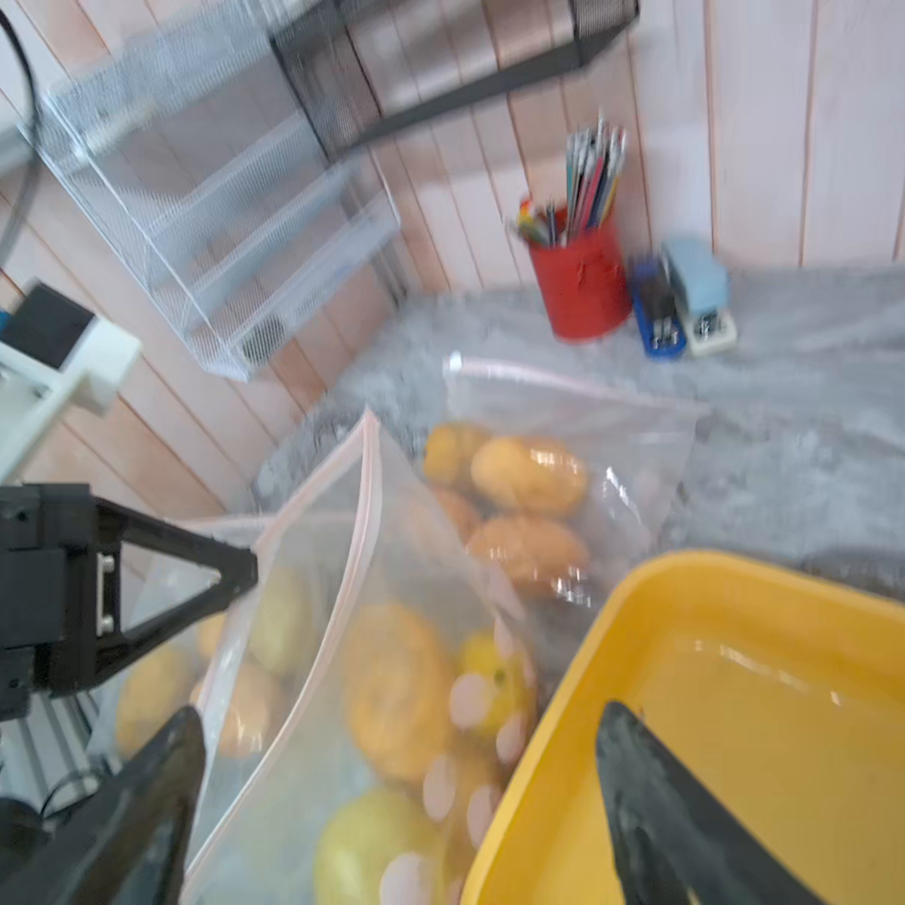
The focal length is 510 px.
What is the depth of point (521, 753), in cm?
27.9
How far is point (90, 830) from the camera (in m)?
0.07
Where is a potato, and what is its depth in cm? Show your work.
Pixel: (531, 476)
Edge pixels: (470, 467), (587, 482)
Apparent size = √((587 − 470)² + (482 − 467)²) = 118 px
Real size ≈ 9.1 cm
Distance = focal length × real size / apparent size = 510 × 9.1 / 118 = 39.3 cm
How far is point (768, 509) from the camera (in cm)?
36.9
